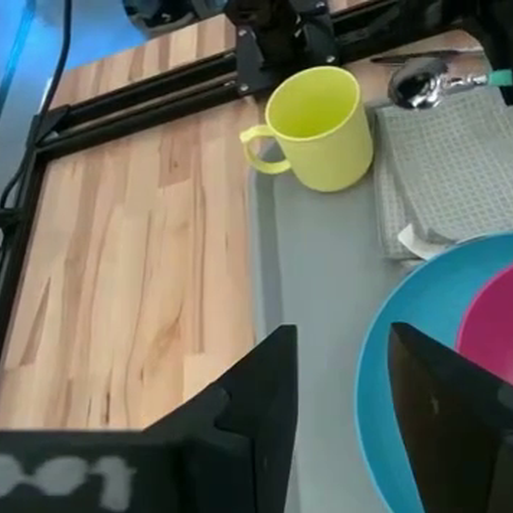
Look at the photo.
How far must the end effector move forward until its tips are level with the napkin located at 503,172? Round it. 13 inches.
